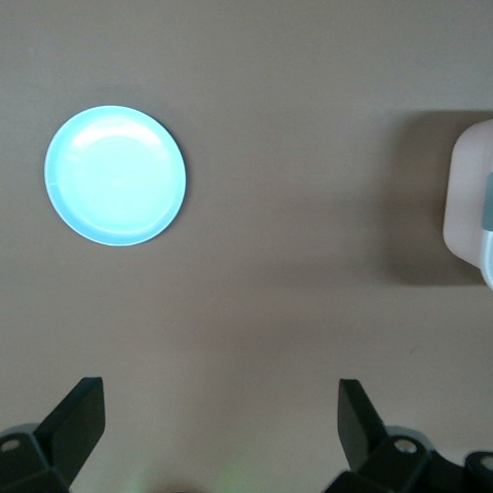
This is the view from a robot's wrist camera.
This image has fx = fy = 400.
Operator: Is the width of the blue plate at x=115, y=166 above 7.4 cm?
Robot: Yep.
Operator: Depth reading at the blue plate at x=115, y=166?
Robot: About 53.8 cm.
